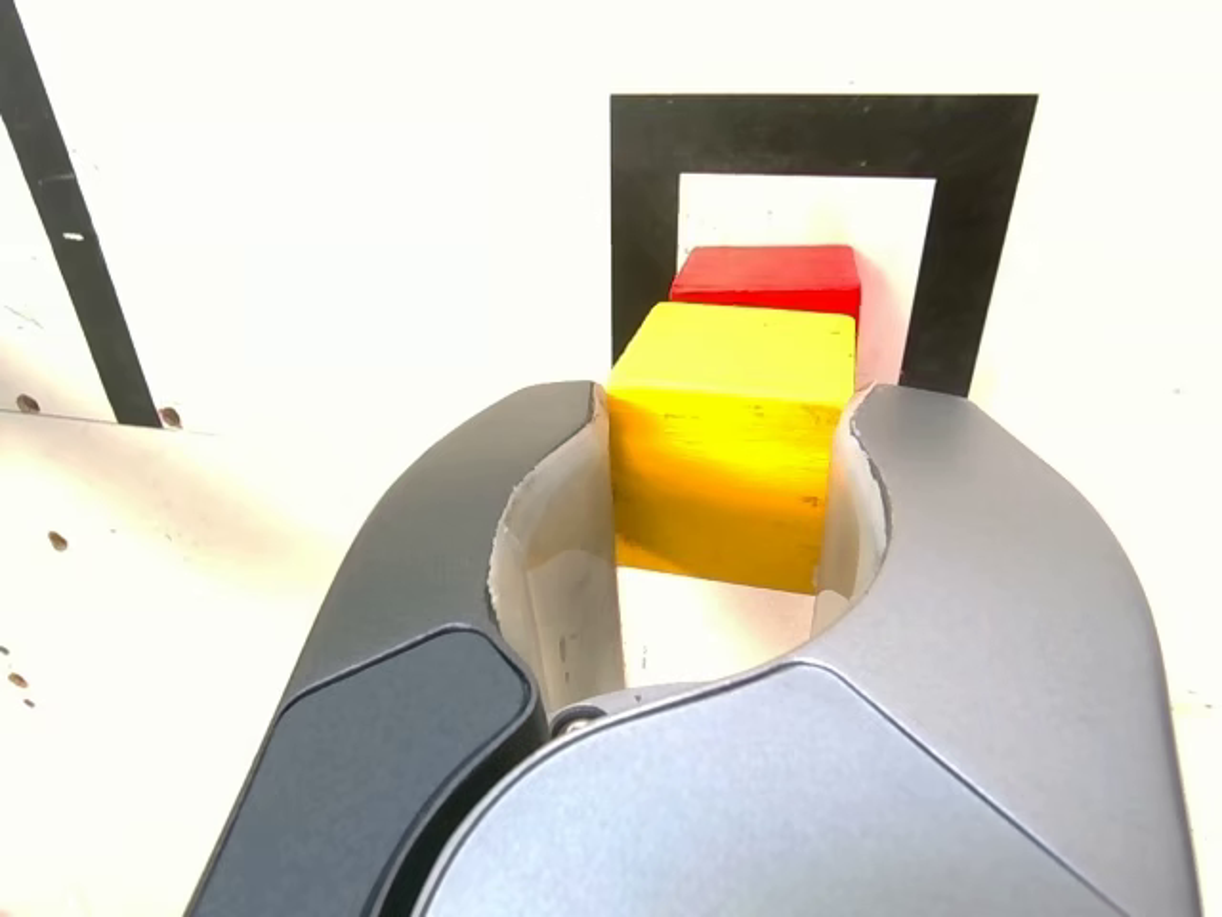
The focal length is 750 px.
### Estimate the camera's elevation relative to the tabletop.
201 millimeters.

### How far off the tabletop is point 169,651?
0 millimeters.

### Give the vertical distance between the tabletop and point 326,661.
154 millimeters.

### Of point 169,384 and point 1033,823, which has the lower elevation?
Point 169,384.

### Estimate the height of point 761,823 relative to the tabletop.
166 millimeters.

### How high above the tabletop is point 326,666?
155 millimeters.

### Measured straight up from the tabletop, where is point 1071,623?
143 millimeters.

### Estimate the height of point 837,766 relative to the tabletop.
160 millimeters.

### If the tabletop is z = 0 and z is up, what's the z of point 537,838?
169 millimeters.

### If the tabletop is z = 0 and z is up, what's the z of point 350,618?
149 millimeters.

